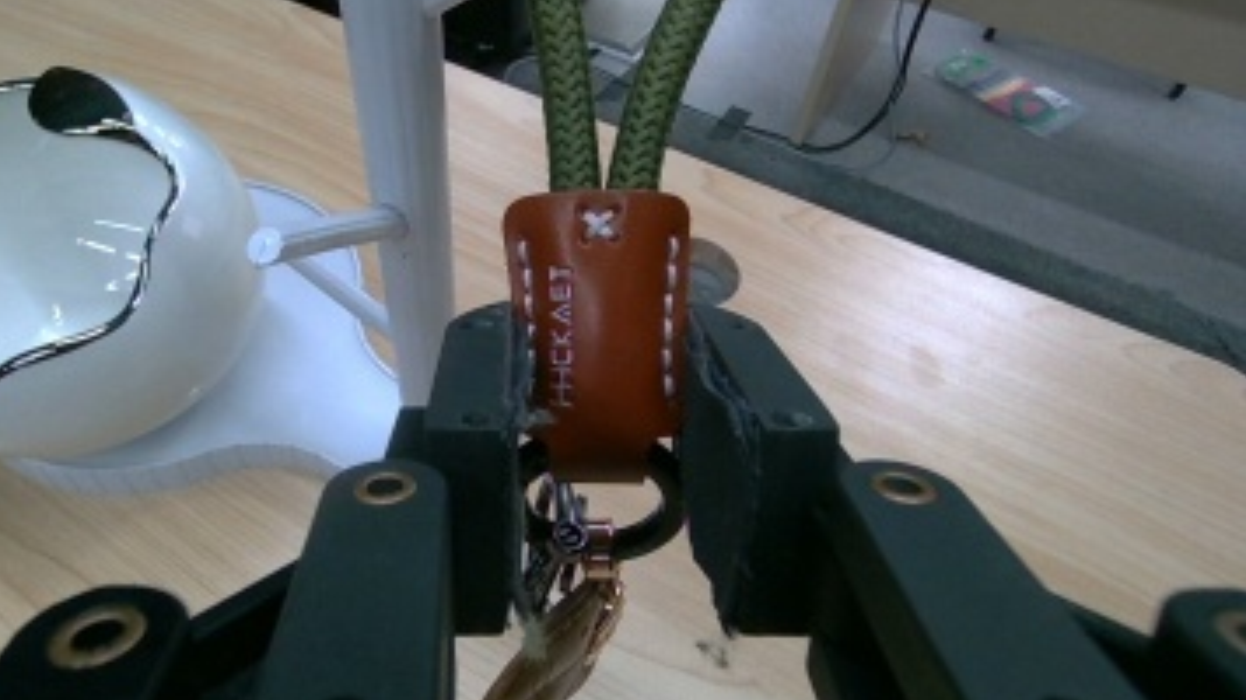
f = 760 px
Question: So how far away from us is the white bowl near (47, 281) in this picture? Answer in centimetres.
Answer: About 30.5 centimetres.

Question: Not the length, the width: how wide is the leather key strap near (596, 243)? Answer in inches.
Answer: About 0.8 inches.

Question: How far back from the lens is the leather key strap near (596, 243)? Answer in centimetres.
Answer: About 9.2 centimetres.

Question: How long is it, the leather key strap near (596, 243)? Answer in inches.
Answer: About 1.4 inches.

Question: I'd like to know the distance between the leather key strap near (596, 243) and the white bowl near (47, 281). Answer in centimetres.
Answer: About 29.5 centimetres.

